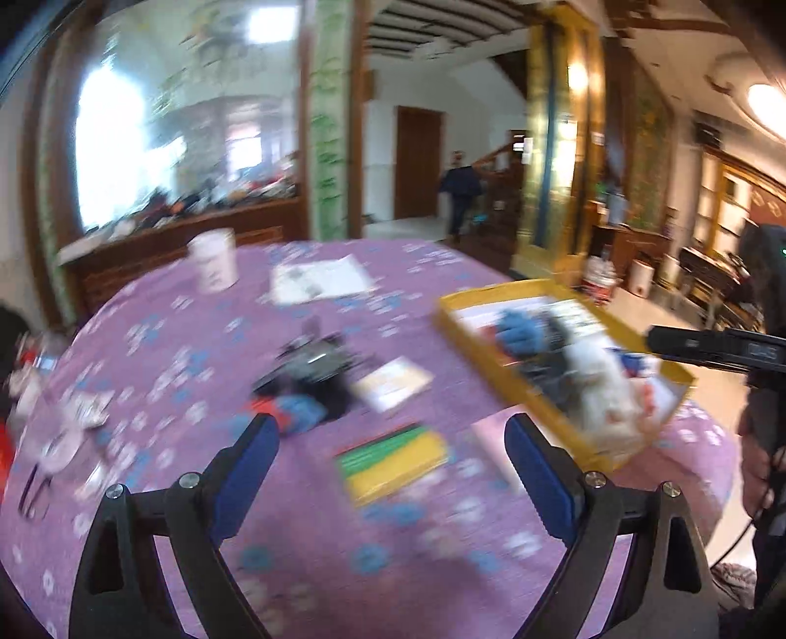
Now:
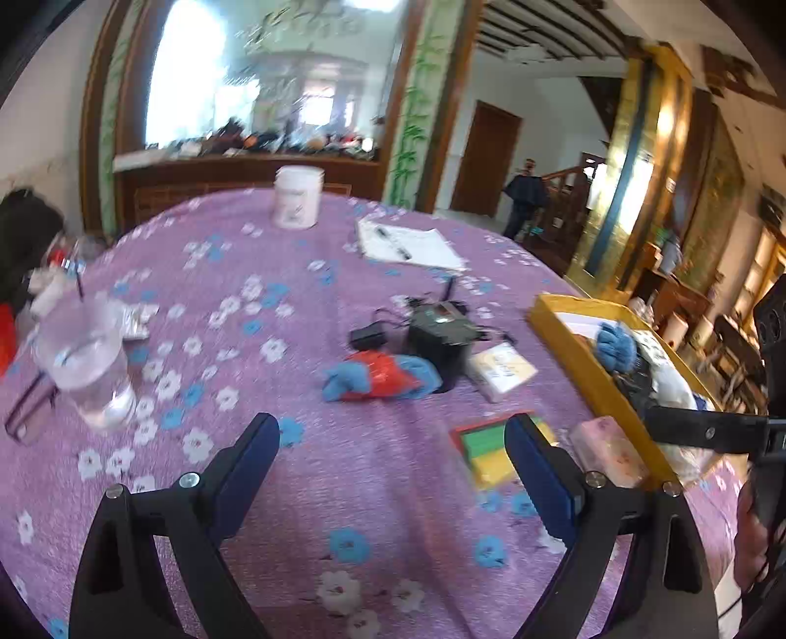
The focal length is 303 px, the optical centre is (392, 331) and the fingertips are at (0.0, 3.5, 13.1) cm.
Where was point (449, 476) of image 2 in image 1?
[331, 495]
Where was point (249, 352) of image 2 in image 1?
[180, 417]
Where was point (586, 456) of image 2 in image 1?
[483, 455]
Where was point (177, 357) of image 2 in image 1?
[129, 432]
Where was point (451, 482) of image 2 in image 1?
[332, 501]
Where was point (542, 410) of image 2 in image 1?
[436, 417]
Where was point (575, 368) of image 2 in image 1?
[479, 364]
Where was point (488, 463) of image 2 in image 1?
[367, 479]
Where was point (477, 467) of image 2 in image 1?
[354, 484]
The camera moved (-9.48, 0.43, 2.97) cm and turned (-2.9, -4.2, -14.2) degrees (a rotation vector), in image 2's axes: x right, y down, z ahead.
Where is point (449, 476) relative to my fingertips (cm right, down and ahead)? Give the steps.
In image 1: (331, 495)
Lens distortion: too large to triangulate
Depth ≈ 18.1 cm
Right of the camera ≈ 3.8 cm
Down from the camera ≈ 9.6 cm
Offset = (right, down, depth) − fingertips = (3.8, 9.6, 18.1) − (0.0, 3.5, 13.1) = (3.8, 6.1, 5.0) cm
Is that point where the fingertips would close? no
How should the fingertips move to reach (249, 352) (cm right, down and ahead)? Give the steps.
In image 1: (180, 417)
Lens distortion: too large to triangulate
Depth ≈ 23.8 cm
Right of the camera ≈ -12.2 cm
Down from the camera ≈ 1.8 cm
Offset = (right, down, depth) − fingertips = (-12.2, 1.8, 23.8) − (0.0, 3.5, 13.1) = (-12.2, -1.7, 10.7) cm
Is that point where the fingertips would close? no
